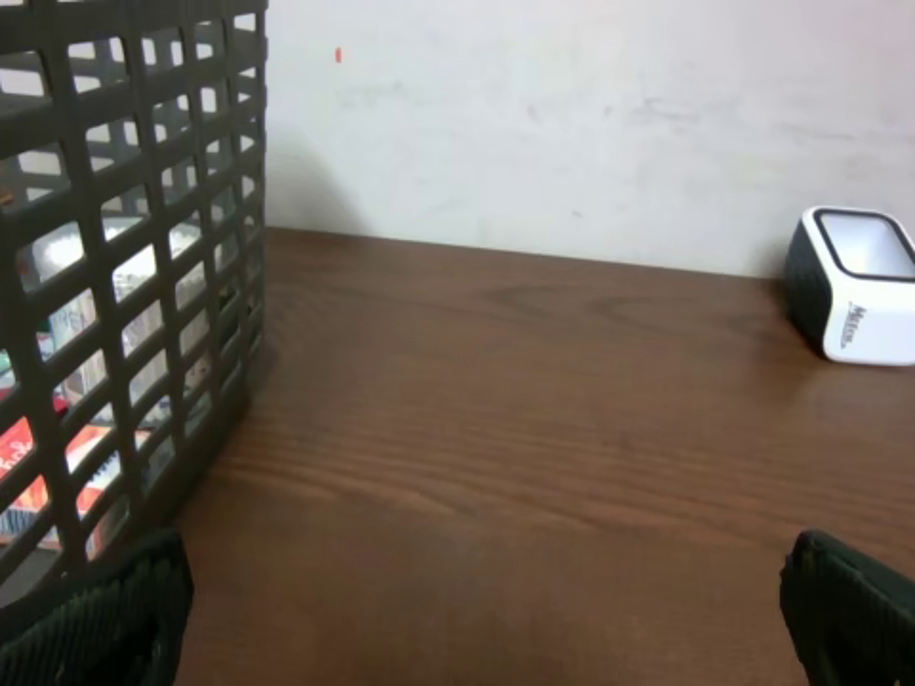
Going 220 millimetres along the direction the fingers point: short of the grey basket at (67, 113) still?
No
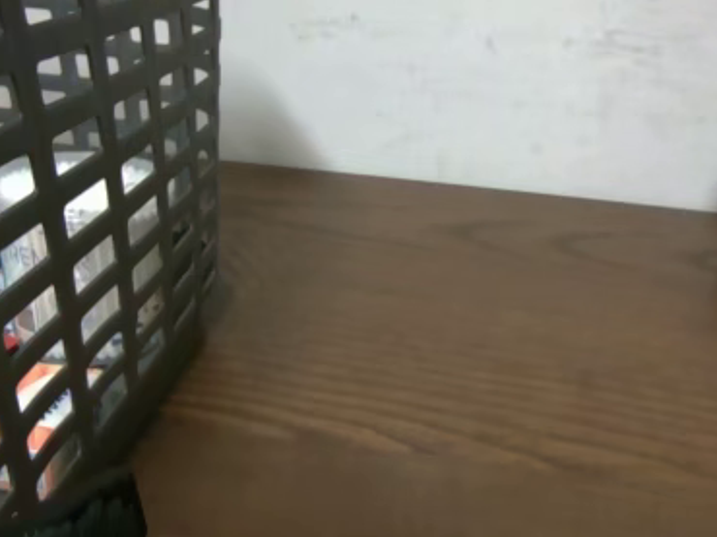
Going 300 millimetres along the direction the fingers point: short of the grey basket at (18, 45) still?
No
